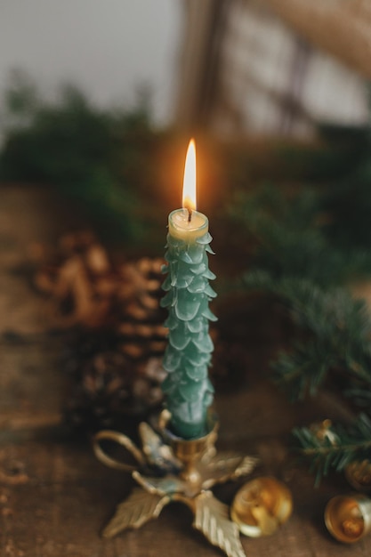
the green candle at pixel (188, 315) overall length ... 14.9 centimeters
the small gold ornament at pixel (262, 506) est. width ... 3.0 centimeters
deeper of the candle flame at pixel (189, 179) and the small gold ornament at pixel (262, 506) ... the small gold ornament
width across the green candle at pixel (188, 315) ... 2.3 centimeters
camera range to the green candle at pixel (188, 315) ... 45.3 centimeters
